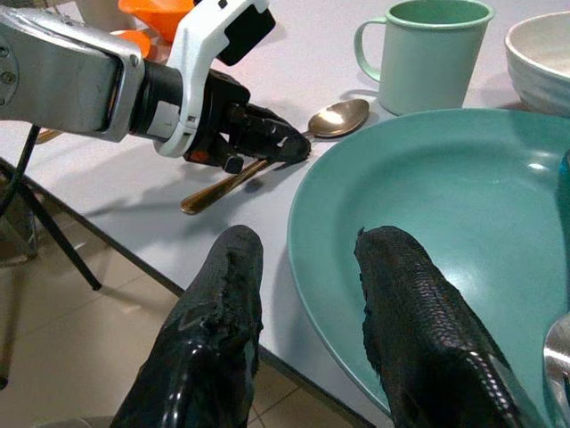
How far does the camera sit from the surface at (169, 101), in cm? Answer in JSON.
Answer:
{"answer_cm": 20.9}
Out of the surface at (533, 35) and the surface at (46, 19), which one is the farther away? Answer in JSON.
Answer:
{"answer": "surface at (533, 35)"}
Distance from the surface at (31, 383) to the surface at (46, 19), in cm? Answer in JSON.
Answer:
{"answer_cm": 98.7}
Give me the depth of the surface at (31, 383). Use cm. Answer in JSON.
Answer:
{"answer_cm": 87.0}
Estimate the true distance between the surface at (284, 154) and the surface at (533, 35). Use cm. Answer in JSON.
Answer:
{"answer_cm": 23.0}
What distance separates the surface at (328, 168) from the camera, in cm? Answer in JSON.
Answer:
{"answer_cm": 22.5}
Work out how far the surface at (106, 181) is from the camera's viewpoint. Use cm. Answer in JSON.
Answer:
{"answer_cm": 29.2}
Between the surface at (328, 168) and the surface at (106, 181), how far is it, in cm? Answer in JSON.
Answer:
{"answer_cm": 18.3}
